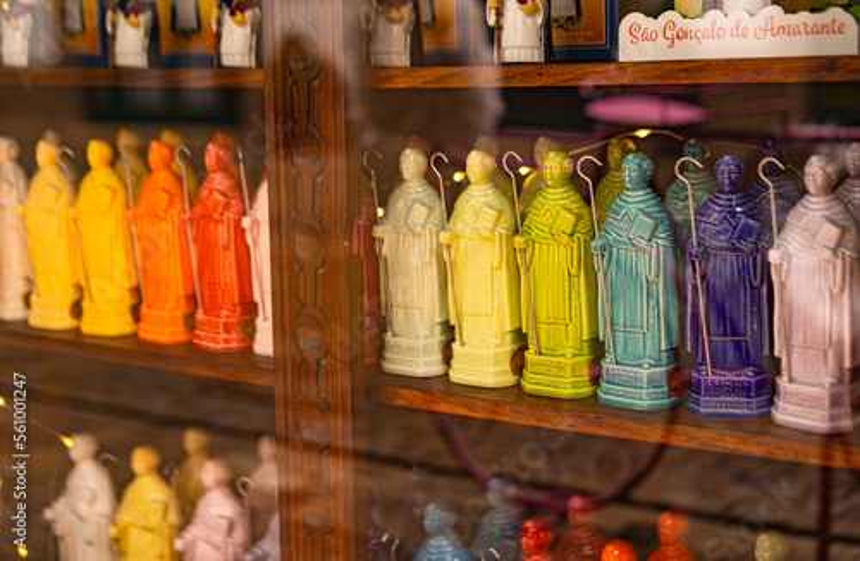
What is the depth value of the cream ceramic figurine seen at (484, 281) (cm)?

110.1 cm from the camera.

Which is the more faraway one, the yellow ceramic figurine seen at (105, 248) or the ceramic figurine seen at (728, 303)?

Probably the yellow ceramic figurine.

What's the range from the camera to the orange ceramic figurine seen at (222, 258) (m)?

1.192 m.

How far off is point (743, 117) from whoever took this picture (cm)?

Somewhere near 102.0 cm.

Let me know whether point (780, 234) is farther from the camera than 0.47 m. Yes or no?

Yes.

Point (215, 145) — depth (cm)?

Depth: 118.7 cm.

